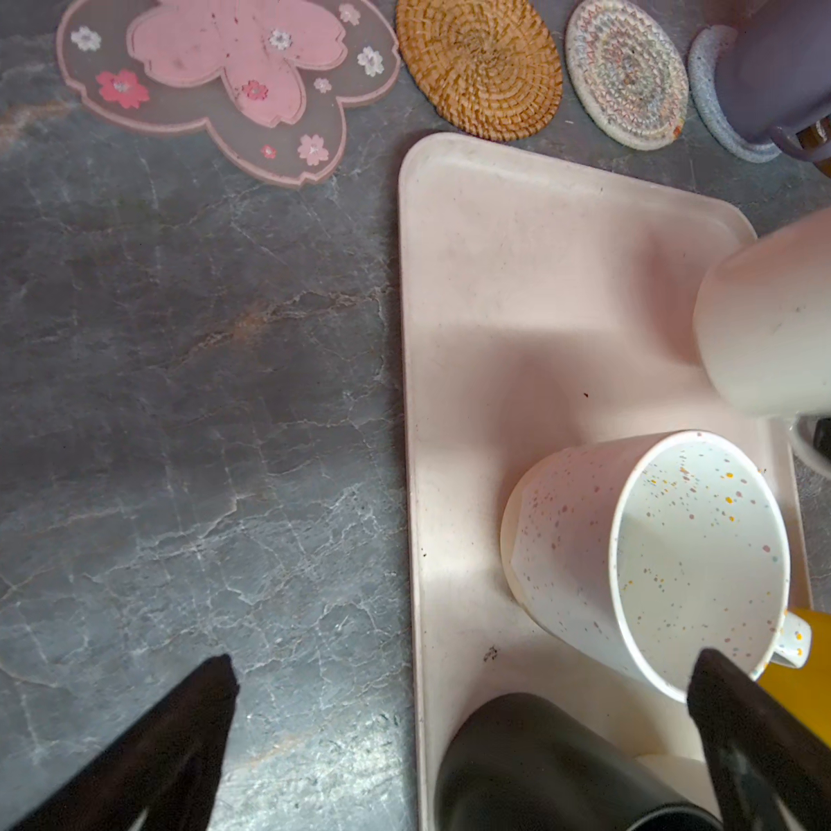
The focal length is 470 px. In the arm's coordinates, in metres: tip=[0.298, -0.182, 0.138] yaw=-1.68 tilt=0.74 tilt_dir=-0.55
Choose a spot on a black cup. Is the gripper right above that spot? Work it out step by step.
Black cup: at (528, 763)
Going straight down, the gripper lands at: (350, 586)
Offset right in the image ~ 0.065 m
Offset up in the image ~ -0.060 m
Image right, in the arm's axes = (cos(yaw), sin(yaw)) = (cos(-1.68), sin(-1.68)) = (-0.109, -0.994)
Image up, in the arm's axes = (-sin(yaw), cos(yaw)) = (0.994, -0.109)
Move = offset right * image right + offset up * image up = 0.065 * (-0.109, -0.994) + (-0.060) * (0.994, -0.109) = (-0.067, -0.058) m
Target = tip + move = (0.298, -0.182) + (-0.067, -0.058) = (0.231, -0.240) m
Distance to move = sqrt((-0.067)**2 + (-0.058)**2) = 0.089 m
Lined up (within 0.02 m)? 0.089 >= 0.02, so no
